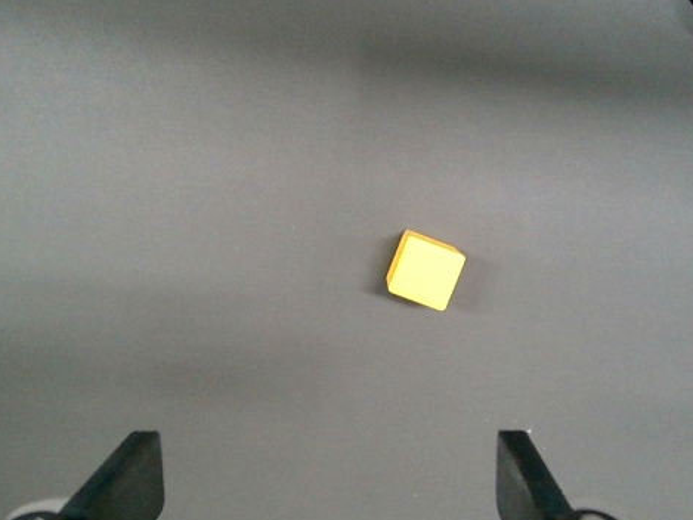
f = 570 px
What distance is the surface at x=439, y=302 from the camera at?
46.8 centimetres
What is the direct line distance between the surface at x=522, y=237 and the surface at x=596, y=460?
22.9 centimetres
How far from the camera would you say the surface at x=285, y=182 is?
50.8 centimetres
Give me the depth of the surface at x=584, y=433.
53.8 centimetres
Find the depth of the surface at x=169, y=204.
51.3 centimetres
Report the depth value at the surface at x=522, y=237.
51.1 centimetres
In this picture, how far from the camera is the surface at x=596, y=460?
54.2 centimetres
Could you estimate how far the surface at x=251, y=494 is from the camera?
55.5 centimetres
